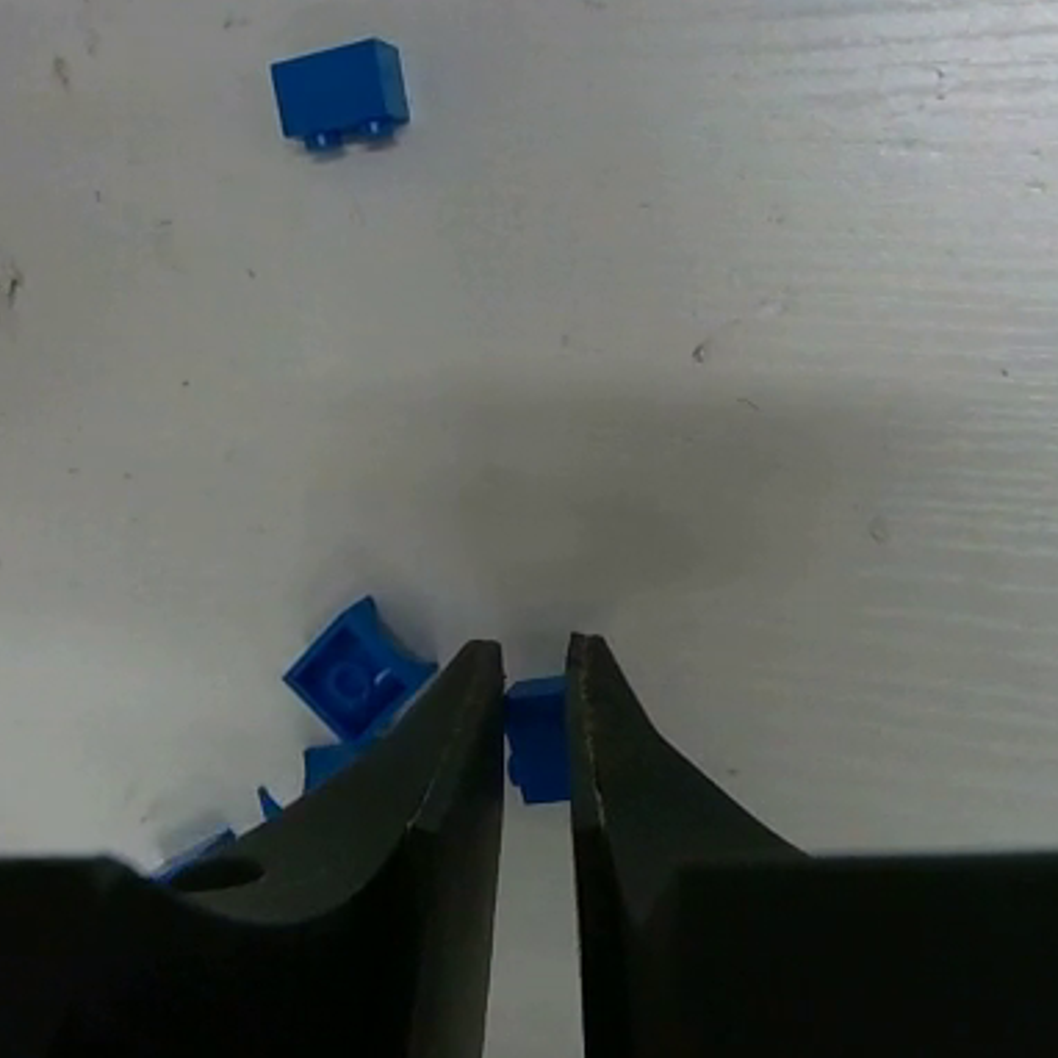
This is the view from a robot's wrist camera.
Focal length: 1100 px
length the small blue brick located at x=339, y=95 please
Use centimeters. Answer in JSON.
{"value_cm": 1.7}
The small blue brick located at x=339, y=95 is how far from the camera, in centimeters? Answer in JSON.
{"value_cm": 14.5}
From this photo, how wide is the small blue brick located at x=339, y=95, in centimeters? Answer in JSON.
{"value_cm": 1.1}
